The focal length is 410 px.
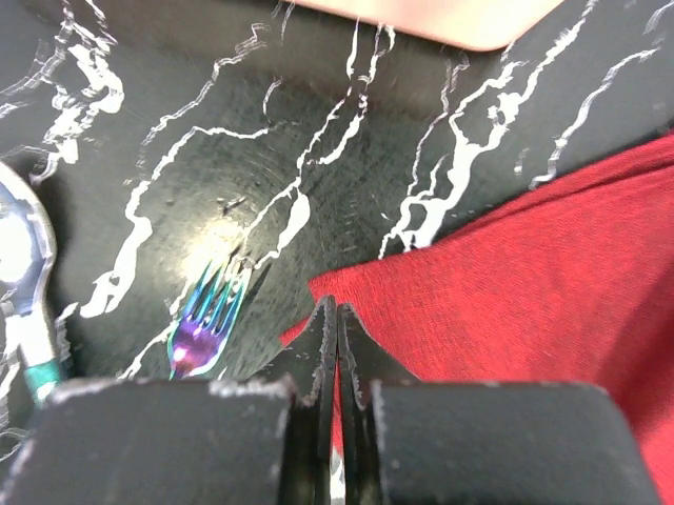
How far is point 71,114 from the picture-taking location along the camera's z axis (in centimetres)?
18.1

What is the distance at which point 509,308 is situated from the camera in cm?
18.4

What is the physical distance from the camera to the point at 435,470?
1.37 inches

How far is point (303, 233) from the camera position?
18.6 cm

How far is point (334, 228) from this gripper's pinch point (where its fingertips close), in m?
0.049

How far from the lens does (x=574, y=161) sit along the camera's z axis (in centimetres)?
18.6

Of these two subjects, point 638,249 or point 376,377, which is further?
point 638,249

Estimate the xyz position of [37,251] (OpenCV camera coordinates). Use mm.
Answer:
(-129, -2, 173)

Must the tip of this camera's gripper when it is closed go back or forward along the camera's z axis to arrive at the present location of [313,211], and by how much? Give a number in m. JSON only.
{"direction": "forward", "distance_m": 0.037}

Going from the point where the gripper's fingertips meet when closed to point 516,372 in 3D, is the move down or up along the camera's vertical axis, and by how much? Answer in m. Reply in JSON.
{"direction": "down", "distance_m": 0.034}

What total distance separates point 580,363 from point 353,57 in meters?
0.173

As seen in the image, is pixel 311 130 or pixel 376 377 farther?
pixel 311 130

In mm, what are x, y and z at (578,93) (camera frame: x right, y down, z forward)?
(107, -74, 184)

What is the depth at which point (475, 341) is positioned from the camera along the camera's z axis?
0.184 meters

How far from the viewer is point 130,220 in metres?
0.185

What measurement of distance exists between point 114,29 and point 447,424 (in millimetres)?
215

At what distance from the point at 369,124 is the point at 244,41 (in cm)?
6.6

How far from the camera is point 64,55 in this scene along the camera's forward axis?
0.589 feet

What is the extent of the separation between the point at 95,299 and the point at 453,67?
19.3cm

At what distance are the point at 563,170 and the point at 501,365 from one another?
0.305 ft

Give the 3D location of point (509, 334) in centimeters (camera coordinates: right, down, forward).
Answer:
(7.6, 3.5, 18.5)

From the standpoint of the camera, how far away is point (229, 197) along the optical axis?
0.607 ft

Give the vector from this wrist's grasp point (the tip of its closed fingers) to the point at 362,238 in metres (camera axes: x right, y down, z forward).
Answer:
(0.012, -0.028, 0.038)

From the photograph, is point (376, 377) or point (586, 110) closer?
point (376, 377)
